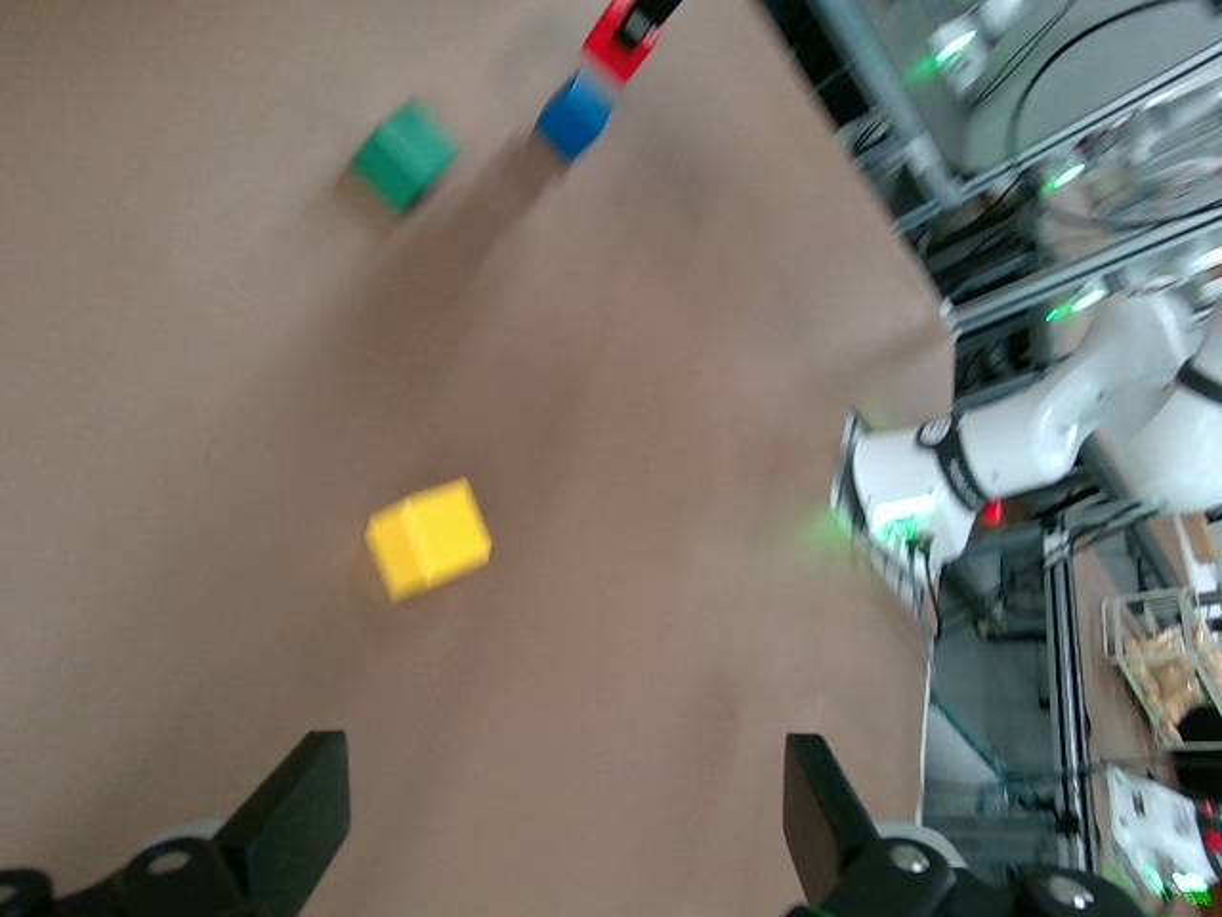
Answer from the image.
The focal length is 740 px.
After a horizontal flip of the picture, would the green block located at 409,151 sit further to the right or left than the red block located at 608,39?
A) left B) right
B

Imagine walking toward the camera from a point far beyond both objects along its line of sight. Which would you reach second, the blue block located at 575,115 or the yellow cube located at 426,539?
A) the blue block B) the yellow cube
B

Ranking the objects by how close they appear to the image's bottom edge, closest first, does the yellow cube located at 426,539 rank above the blue block located at 575,115?
A) no B) yes
B

Compared with the yellow cube located at 426,539, does the blue block located at 575,115 need the focus ring turned more toward infinity?
A) no B) yes
B

In the camera view, does sliding the red block located at 608,39 away from the green block located at 409,151 mean moving it left or right?
A) right B) left
A

Would a small pan to the right move the yellow cube located at 426,539 closer to the edge of the picture?
A) no B) yes
B

